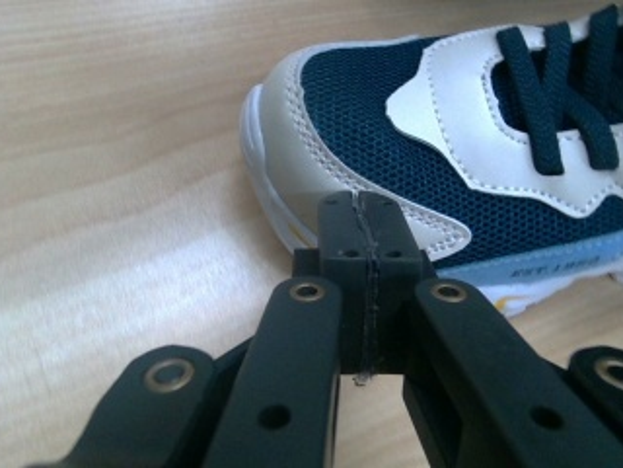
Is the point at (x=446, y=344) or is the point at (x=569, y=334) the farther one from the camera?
point at (x=569, y=334)
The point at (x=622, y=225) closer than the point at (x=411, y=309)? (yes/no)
No
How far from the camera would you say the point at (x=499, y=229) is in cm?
12.0
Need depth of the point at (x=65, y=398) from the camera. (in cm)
11.2
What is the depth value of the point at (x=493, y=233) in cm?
12.0
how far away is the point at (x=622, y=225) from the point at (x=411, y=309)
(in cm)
9.2
